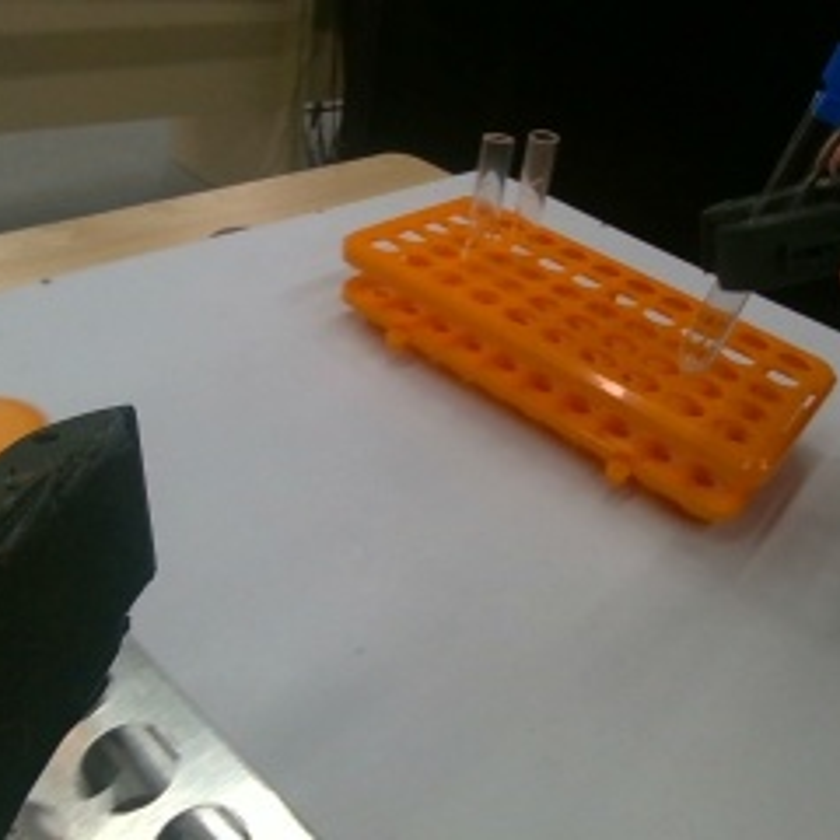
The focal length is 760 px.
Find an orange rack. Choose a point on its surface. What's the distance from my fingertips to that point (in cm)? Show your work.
Where the fingertips would meet: at (501, 470), depth ≈ 11.4 cm
Orange rack: at (516, 306), depth ≈ 37.8 cm
Forward = object depth - fingertip depth = 37.8 - 11.4 = 26.4 cm
Right of the fingertips ≈ 3.0 cm
Down from the fingertips ≈ -6.4 cm
Straight-line distance = sqrt(forward^2 + right^2 + down^2) = sqrt(26.4^2 + 3.0^2 + (-6.4)^2) = 27.3 cm
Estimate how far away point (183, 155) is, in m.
2.142
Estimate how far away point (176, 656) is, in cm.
25.1
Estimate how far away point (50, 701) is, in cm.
7.1
